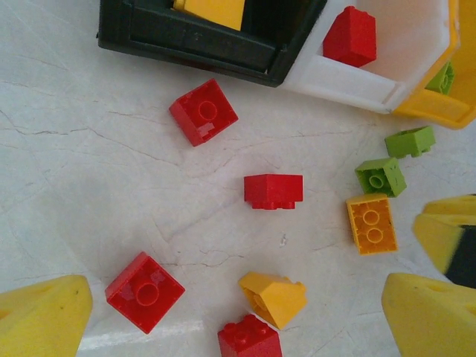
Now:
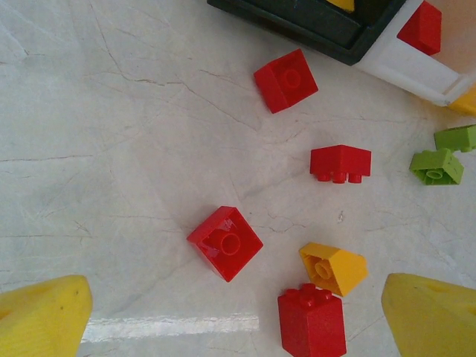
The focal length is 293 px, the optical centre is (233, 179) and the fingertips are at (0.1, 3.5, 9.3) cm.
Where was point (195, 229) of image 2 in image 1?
[115, 279]
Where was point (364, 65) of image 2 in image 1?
[289, 85]
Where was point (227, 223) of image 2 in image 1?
[143, 273]
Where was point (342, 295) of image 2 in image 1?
[279, 328]
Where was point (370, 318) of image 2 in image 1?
[325, 338]
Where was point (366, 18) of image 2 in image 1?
[280, 41]
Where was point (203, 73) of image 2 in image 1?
[112, 114]
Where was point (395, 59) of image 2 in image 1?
[321, 76]
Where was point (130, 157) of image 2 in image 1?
[34, 214]
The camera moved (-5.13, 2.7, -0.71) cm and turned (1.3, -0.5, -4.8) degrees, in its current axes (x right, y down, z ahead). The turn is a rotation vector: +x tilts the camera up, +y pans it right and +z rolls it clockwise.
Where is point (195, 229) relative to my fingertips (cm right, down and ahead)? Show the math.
Match in image 1: (115, 279)
Lens distortion: small
Without the rotation = (115, 279) rotated by (-1.3, 0.5, 4.8) degrees = (109, 276)
Parallax in x = 109 - 195 = -86 px
Pixels from centre = 109 - 233 = -124 px
Depth = (focal length * move right - pixels from centre * move ahead) / parallax = (293 * (-5.13) - (-124) * (-0.71)) / (-86) = (-1503.09 - 88.04) / (-86) = -1591.13 / (-86) = 18.5 cm
Right of the camera = (x - centre x) * depth / focal length = (195 - 233) * 18.5 / 293 = -2.4 cm
Down from the camera = (y - centre y) * depth / focal length = (229 - 179) * 18.5 / 293 = 3.2 cm
From the fingertips = (right, down, depth) - fingertips = (-2.4, 3.2, 18.5) - (0.1, 3.5, 9.3) = (-2.5, -0.3, 9.2) cm
Would closing now pinch that exact spot? no
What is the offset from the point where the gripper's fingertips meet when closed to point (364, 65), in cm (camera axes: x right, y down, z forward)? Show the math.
Match in image 1: (289, 85)
Lens distortion: small
Without the rotation = (289, 85) rotated by (-1.3, 0.5, 4.8) degrees = (299, 97)
Parallax in x = 299 - 364 = -65 px
Pixels from centre = 299 - 233 = 66 px
Depth = (focal length * move right - pixels from centre * move ahead) / parallax = (293 * (-5.13) - 66 * (-0.71)) / (-65) = (-1503.09 - (-46.86)) / (-65) = -1456.23 / (-65) = 22.4 cm
Right of the camera: about 10.1 cm
Down from the camera: about -8.8 cm
From the fingertips = (right, down, depth) - fingertips = (10.1, -8.8, 22.4) - (0.1, 3.5, 9.3) = (10.0, -12.3, 13.1) cm
Would closing now pinch that exact spot? no
